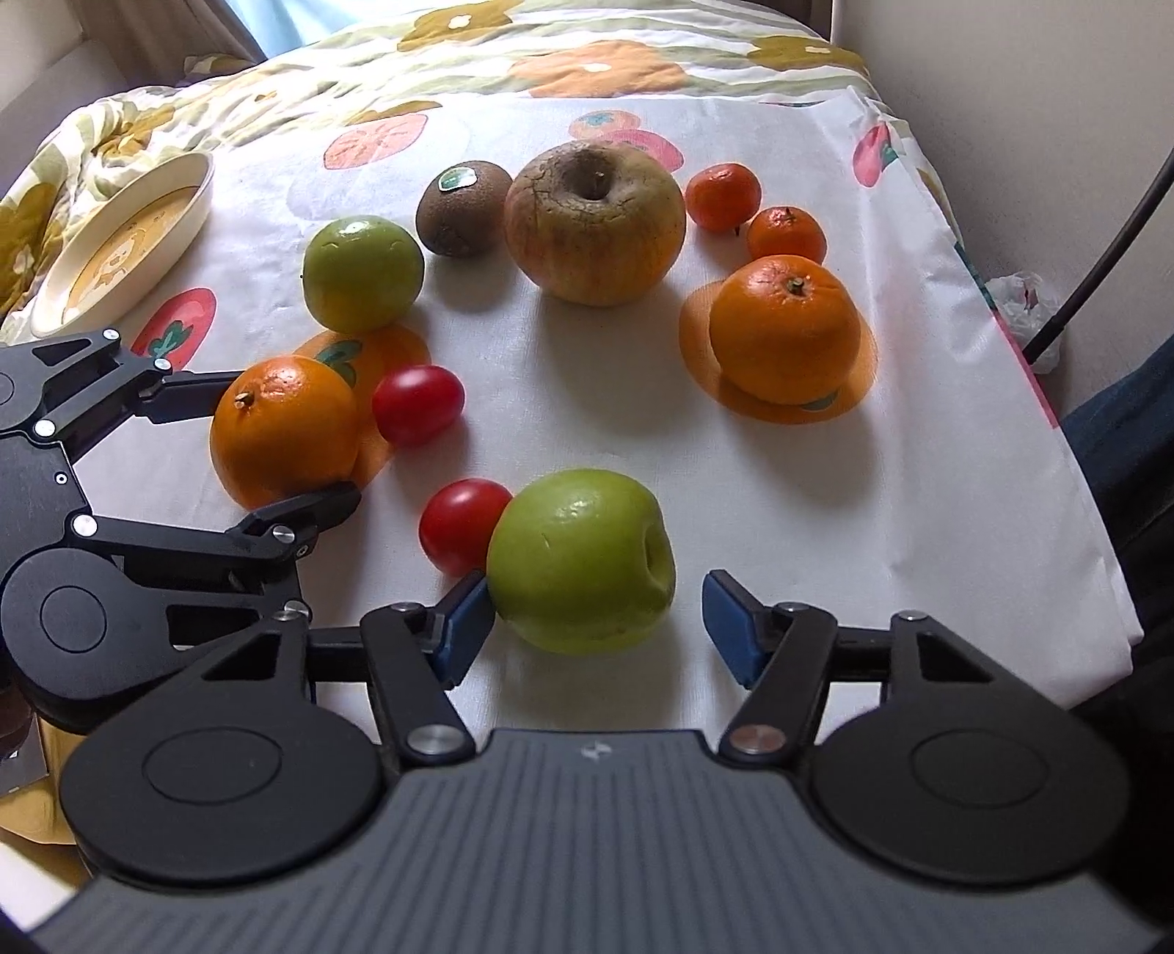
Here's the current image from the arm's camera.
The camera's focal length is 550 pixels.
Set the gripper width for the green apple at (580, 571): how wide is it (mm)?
49
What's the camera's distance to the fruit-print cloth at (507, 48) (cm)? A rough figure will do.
80
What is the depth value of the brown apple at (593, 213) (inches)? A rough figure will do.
7
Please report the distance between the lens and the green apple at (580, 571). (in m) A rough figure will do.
0.13
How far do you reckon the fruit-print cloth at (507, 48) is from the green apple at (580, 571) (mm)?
1039
